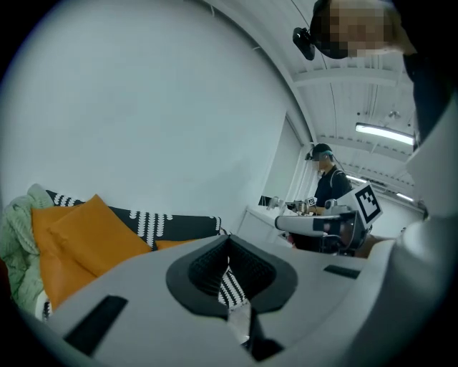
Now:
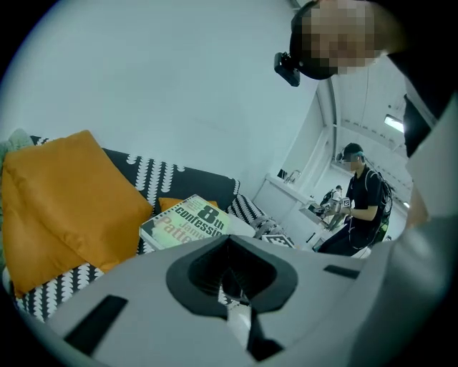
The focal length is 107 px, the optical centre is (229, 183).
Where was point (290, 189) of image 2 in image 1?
[267, 217]
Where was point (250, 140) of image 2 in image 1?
[224, 184]
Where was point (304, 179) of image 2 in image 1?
[291, 199]
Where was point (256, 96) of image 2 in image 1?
[224, 148]
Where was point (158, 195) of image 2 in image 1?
[154, 239]
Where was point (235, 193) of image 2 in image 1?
[217, 229]
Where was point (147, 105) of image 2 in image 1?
[139, 175]
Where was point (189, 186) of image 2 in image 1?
[178, 229]
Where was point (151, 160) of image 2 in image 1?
[147, 213]
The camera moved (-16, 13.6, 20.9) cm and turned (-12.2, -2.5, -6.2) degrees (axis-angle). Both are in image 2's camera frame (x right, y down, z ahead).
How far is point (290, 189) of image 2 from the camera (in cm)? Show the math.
In image 1: (267, 217)
Lens distortion: too large to triangulate
Depth by eye ~ 101.0 cm
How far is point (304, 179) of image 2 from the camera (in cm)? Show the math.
In image 1: (291, 199)
Lens distortion: too large to triangulate
Depth by eye ~ 242.0 cm
